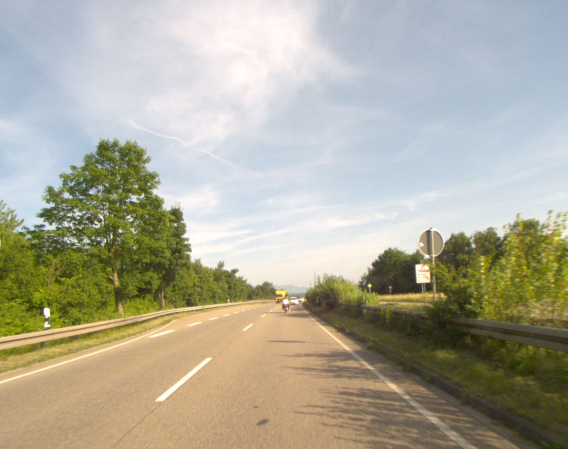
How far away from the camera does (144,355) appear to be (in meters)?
10.9

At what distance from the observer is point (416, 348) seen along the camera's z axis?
8764 millimetres

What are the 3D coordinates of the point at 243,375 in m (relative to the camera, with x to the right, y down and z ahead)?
(-0.87, 3.18, 7.56)

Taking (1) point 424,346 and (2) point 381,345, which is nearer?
(1) point 424,346

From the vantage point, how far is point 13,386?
7.18 metres

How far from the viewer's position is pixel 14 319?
559 inches

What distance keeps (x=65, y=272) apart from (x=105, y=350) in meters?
10.2

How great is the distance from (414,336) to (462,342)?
8.67 ft

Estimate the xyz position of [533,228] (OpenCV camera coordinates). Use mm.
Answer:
(46388, 1170, 72520)

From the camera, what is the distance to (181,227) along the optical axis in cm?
3626

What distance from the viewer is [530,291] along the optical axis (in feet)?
20.5

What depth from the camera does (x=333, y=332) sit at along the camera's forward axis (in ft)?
52.4

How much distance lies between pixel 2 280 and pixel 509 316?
19.4m

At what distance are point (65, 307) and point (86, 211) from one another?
18.1ft

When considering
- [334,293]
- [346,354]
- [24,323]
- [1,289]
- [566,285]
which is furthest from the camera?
[334,293]

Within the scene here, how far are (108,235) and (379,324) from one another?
15.4 metres

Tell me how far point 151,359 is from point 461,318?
7.99 metres

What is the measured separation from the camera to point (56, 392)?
21.7 ft

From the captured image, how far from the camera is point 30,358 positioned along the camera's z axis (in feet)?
32.5

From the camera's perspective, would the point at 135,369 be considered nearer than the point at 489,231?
Yes

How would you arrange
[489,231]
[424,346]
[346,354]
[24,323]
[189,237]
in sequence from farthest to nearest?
[489,231]
[189,237]
[24,323]
[346,354]
[424,346]

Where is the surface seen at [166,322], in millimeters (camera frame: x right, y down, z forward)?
(-7701, 6337, 23817)

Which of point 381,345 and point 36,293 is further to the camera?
point 36,293
